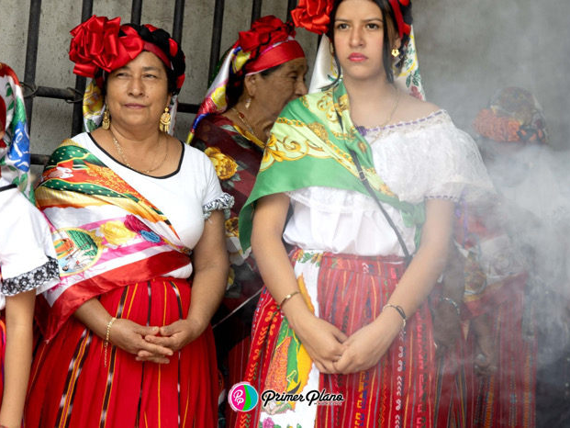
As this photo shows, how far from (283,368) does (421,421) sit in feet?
1.53

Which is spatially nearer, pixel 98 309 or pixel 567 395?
pixel 98 309

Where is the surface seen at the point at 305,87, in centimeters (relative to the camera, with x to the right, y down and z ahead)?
(10, -61, 741)

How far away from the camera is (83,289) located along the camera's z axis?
5.36 meters

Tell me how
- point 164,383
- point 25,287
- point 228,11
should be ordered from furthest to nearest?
point 228,11
point 164,383
point 25,287

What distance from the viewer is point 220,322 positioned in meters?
6.52

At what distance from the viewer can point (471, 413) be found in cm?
653

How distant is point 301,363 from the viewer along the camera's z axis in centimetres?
484

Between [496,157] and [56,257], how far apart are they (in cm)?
303

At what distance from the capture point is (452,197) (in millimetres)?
5105

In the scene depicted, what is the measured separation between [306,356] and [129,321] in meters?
0.79

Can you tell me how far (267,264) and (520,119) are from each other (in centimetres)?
257

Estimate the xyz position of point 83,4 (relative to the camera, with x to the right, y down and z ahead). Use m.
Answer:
(-0.91, -0.95, 6.95)

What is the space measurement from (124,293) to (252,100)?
2073 millimetres

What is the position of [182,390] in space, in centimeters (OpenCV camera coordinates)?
(-37, 64, 555)

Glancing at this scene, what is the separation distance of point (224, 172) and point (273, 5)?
2205 mm

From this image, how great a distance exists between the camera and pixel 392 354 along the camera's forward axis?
4894 millimetres

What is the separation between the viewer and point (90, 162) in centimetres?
565

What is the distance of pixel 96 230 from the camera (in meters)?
5.50

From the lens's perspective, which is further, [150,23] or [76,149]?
[150,23]

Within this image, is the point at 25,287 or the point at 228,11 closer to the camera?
the point at 25,287

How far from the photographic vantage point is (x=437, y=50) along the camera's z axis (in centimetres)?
780

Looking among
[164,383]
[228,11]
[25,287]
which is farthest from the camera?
[228,11]
